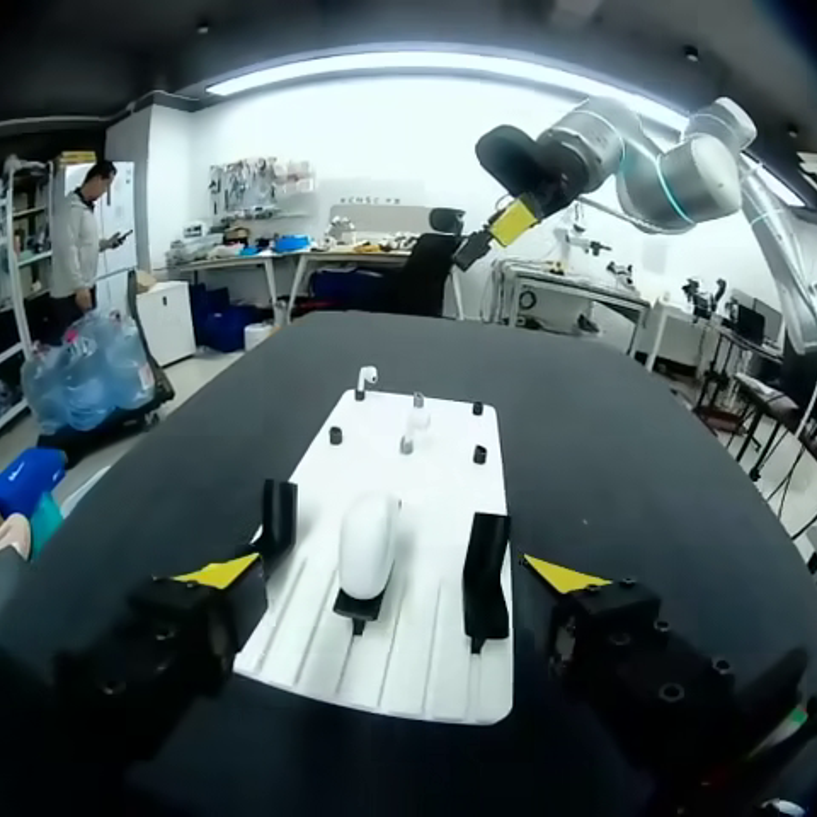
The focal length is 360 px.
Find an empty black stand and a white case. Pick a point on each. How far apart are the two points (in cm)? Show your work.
Empty black stand: pixel (485, 581), depth ≈ 16.7 cm
White case: pixel (368, 542), depth ≈ 15.8 cm
Offset across the image ≈ 6.3 cm
Depth offset = 16.7 − 15.8 = 0.9 cm
Straight-line distance = √(offset across the image² + depth offset²) = √(6.3² + 0.9²) = 6.4 cm
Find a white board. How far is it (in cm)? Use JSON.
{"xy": [428, 656], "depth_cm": 15.2}
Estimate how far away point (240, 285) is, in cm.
292.4
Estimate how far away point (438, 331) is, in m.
0.620
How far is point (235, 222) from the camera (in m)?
2.833
